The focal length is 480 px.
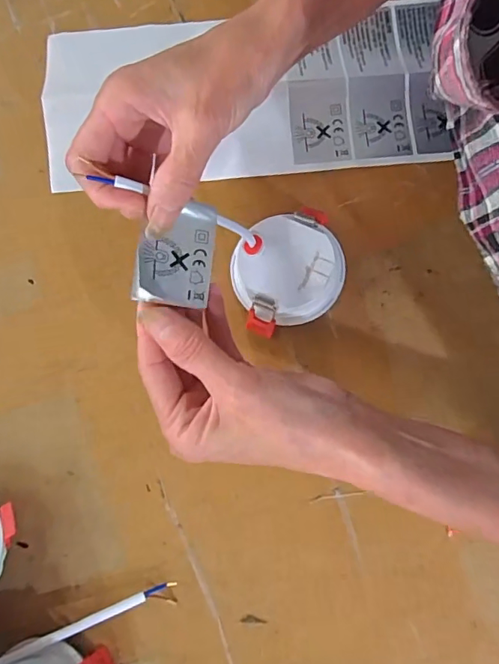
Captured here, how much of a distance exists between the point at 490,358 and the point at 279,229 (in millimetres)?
161

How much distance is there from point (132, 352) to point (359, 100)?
234mm

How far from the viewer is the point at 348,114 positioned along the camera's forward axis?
323 millimetres

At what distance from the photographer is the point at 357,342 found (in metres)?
0.322

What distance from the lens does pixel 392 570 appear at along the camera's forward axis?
314 millimetres

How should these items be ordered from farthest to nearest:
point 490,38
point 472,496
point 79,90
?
1. point 79,90
2. point 472,496
3. point 490,38

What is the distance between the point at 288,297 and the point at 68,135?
0.599 ft

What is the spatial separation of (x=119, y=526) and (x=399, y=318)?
219 millimetres

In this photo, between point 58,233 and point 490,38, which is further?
point 58,233

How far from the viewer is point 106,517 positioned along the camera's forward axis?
1.027 ft

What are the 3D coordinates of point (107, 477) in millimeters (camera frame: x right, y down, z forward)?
(-89, 87, 313)

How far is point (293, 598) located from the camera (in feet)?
1.033

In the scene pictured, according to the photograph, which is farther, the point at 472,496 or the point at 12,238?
the point at 12,238

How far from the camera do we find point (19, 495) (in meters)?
0.311

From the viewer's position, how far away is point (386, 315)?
0.321 m

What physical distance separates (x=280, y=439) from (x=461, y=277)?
0.585 feet

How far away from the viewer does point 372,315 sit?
321mm

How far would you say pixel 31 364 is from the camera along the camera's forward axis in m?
0.318

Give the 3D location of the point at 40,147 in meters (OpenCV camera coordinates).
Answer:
(-0.148, -0.131, 0.321)

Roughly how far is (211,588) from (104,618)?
6.3 cm

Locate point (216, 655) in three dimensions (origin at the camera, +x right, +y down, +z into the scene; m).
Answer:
(-0.020, 0.187, 0.315)

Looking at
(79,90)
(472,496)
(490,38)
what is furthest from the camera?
(79,90)
